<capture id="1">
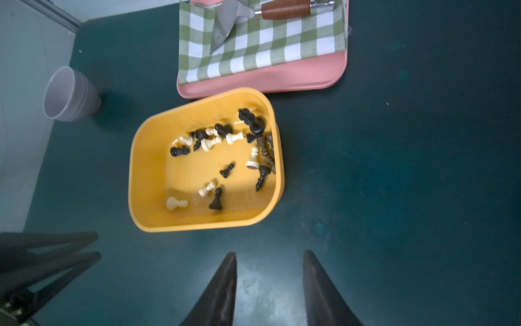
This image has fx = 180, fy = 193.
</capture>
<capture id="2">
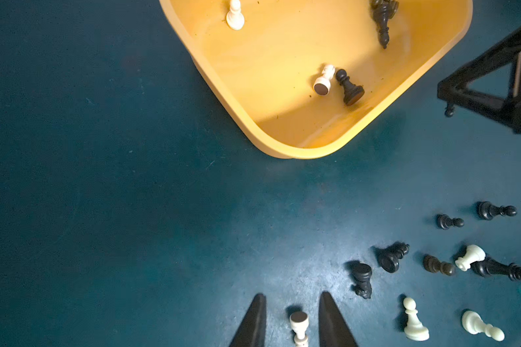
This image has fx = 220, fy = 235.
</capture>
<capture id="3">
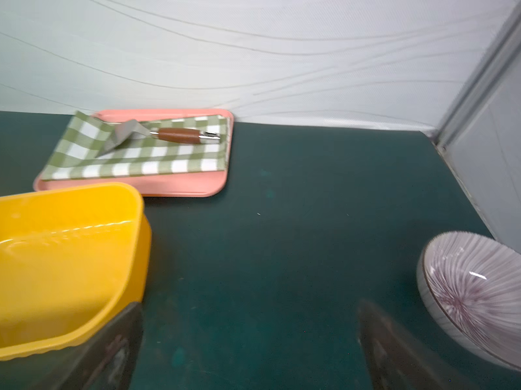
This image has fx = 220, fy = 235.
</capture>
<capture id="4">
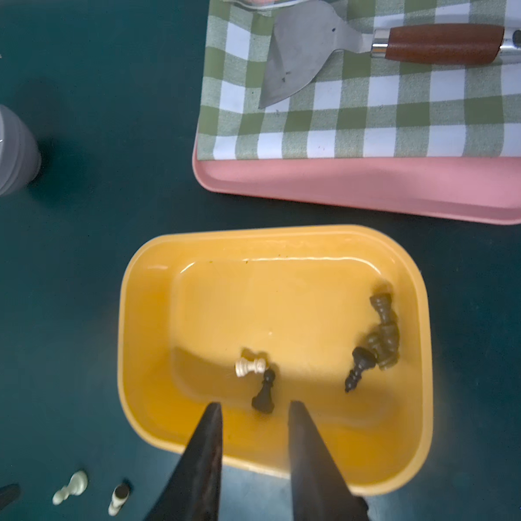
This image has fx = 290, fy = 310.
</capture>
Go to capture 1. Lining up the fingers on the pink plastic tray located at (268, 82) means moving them 4 millimeters to the right and 60 millimeters up.
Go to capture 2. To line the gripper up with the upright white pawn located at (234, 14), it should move 50 millimeters to the left and 125 millimeters up.
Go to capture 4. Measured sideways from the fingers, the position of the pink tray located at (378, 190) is 113 millimeters to the right.
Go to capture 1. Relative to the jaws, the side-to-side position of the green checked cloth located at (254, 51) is 19 millimeters to the left.
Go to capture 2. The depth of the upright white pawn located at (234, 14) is 192 millimeters.
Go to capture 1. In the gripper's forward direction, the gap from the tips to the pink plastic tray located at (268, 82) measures 260 millimeters.
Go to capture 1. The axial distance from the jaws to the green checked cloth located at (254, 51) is 295 millimeters.
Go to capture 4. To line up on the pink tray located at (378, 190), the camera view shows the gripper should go up.
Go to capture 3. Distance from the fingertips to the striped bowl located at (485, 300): 299 millimeters.
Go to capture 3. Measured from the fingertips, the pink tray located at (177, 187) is 292 millimeters away.
